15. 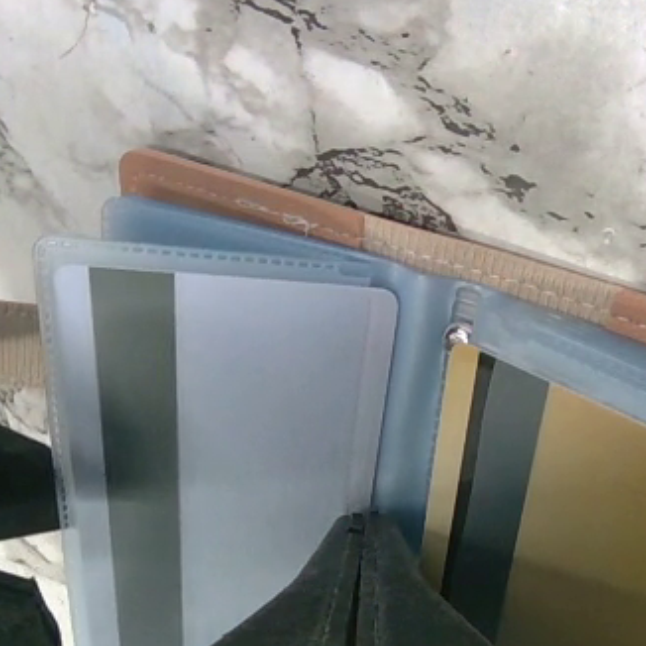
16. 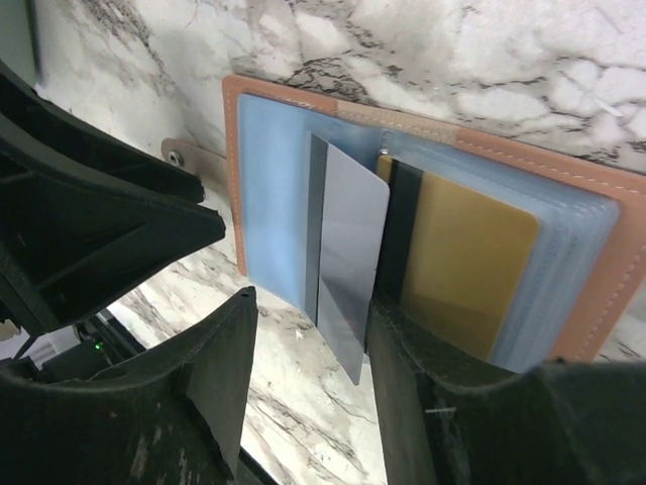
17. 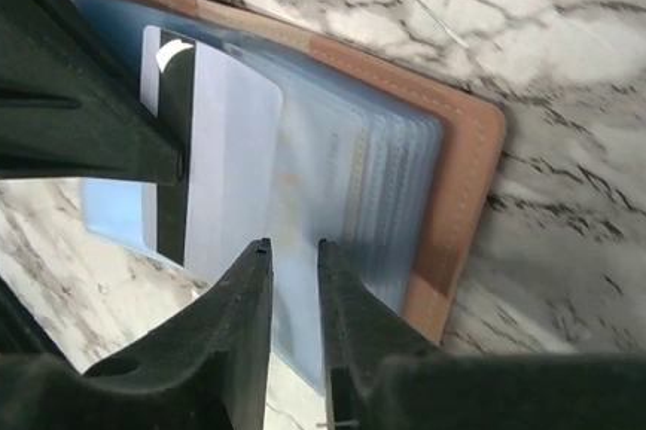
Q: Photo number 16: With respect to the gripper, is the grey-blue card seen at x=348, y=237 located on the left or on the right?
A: right
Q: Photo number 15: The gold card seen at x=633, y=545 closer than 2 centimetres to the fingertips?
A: no
